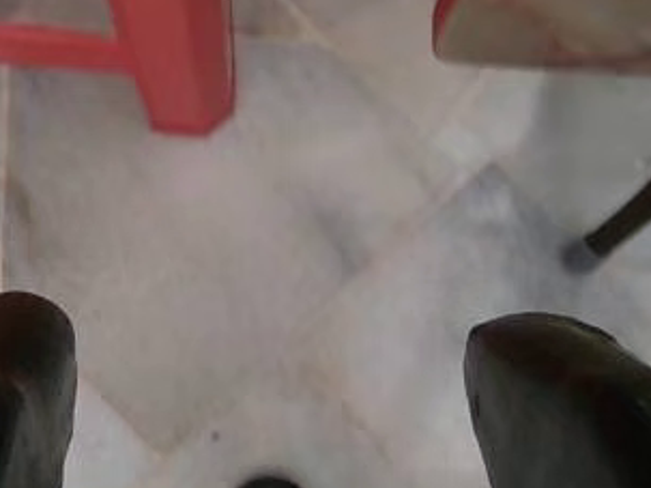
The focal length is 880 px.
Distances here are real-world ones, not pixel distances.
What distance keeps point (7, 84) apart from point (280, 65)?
0.678 feet

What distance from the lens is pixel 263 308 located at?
0.65 metres

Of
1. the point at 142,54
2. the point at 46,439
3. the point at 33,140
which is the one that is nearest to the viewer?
the point at 46,439

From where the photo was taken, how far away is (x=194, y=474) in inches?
24.29

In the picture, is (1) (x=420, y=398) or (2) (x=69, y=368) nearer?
(2) (x=69, y=368)

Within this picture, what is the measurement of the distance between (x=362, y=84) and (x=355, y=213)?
0.328ft

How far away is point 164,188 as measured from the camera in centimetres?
64.6

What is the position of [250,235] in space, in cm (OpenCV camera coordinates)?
(-5.7, -0.7, 65.2)

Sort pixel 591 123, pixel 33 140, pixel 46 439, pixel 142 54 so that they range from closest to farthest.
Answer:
pixel 46 439
pixel 142 54
pixel 33 140
pixel 591 123

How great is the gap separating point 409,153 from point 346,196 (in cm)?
5.9

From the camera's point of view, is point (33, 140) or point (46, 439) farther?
point (33, 140)

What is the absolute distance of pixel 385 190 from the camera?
26.53 inches

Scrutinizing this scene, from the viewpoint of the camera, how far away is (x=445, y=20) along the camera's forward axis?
36.3 cm

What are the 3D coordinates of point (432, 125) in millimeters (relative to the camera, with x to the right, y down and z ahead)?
(80, -90, 687)

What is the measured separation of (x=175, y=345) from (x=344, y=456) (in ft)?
0.48

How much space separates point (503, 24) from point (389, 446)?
0.36 metres

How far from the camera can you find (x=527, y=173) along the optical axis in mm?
693

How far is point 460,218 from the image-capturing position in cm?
68.0

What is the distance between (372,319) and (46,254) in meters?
0.25

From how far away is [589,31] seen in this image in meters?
0.37

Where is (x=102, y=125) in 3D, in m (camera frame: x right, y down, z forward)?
(-0.167, -0.089, 0.645)

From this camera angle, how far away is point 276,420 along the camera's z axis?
0.63 metres

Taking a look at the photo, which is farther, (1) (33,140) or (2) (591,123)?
(2) (591,123)
